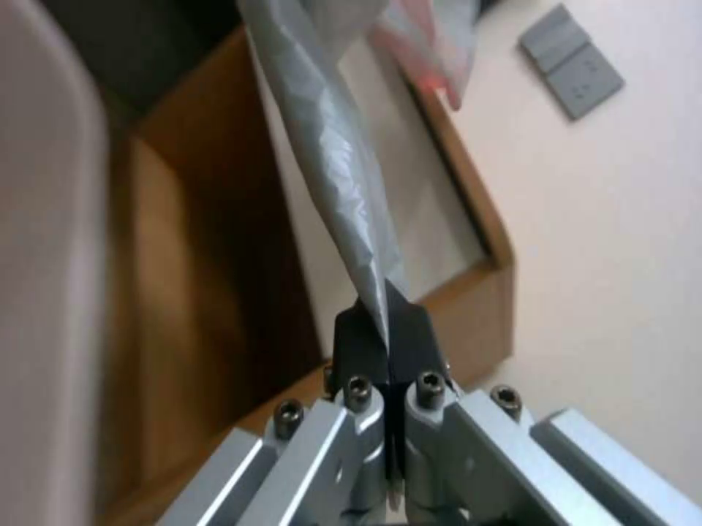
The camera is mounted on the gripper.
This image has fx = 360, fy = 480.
Looking through the camera, point x=504, y=338 is about 44.0 cm away.
From the viewpoint of this photo, the garbage bag seen at x=328, y=161 is 11.2 cm away.
The distance separating the garbage bag seen at x=328, y=161 and point x=591, y=308 is roughly 54.4 cm.
Point x=597, y=85 is at a depth of 58.7 cm.
Along the camera's viewing axis, point x=607, y=283 is 51.5 cm out.
From the lens, point x=586, y=145 is about 57.3 cm away.
Comparing how far point x=498, y=271 and point x=243, y=239 are from the camera, the farther is point x=243, y=239.
The estimated depth of point x=591, y=308 from the camera is 51.5 cm.
